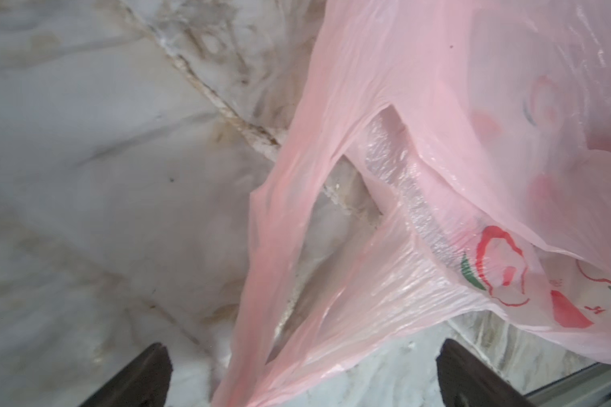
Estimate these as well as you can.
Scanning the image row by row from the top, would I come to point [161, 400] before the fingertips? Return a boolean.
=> False
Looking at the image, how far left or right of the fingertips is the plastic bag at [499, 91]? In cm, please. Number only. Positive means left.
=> -14.0
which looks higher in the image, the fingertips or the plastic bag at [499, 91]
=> The plastic bag at [499, 91]
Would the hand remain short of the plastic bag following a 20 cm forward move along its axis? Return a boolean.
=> False
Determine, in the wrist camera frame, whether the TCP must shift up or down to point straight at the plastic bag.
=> up
